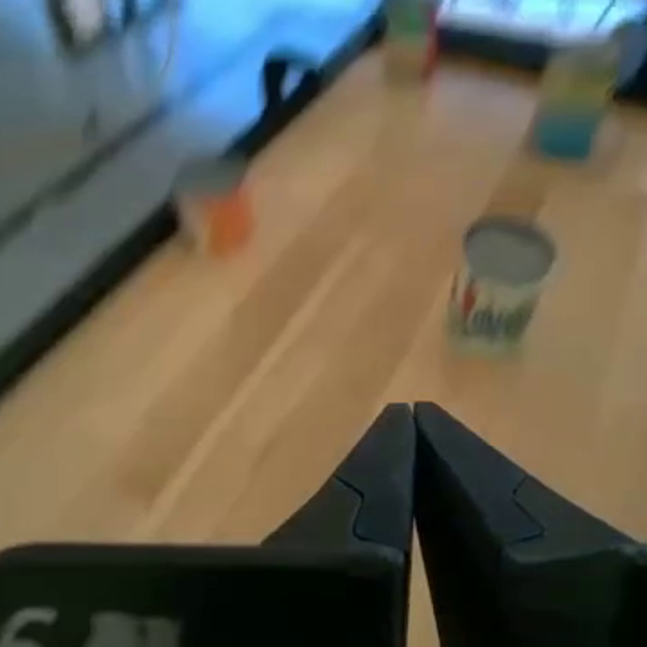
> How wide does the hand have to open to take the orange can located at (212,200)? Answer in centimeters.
5.8
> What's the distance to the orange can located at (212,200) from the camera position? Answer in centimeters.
47.6
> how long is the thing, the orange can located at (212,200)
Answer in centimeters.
8.2
